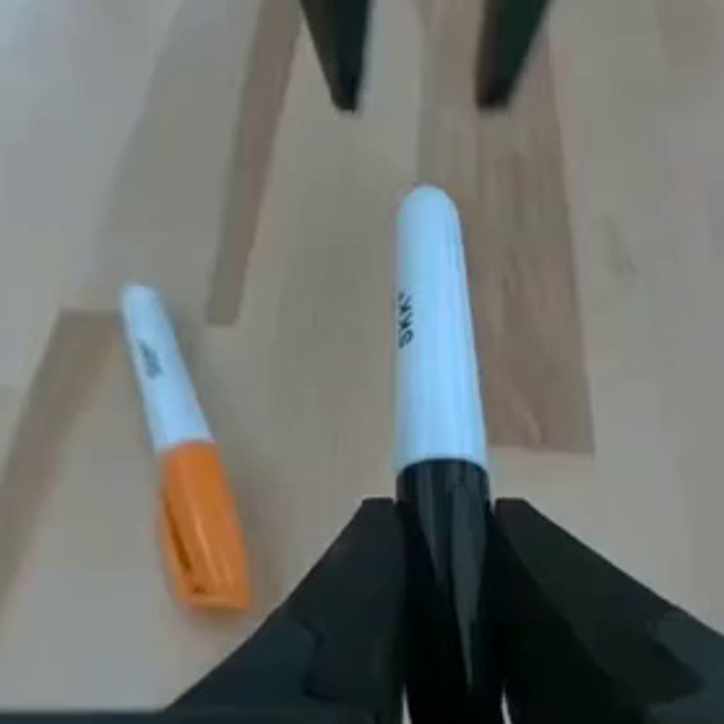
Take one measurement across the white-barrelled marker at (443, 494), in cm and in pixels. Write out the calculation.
True size ≈ 1.1 cm
Edges: (396, 498), (487, 491)
Size in pixels = √((487 - 396)² + (498 - 491)²) = 91 px
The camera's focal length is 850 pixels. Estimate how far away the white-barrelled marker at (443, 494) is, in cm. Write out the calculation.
Depth = focal length · true size / size in pixels = 850 · 1.1 / 91 = 10.3 cm
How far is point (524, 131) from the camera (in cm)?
27.7
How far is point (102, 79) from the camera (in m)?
0.271
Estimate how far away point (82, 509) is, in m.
0.181
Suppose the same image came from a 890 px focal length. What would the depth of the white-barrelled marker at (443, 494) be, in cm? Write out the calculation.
Depth = focal length · true size / size in pixels = 890 · 1.1 / 91 = 10.8 cm
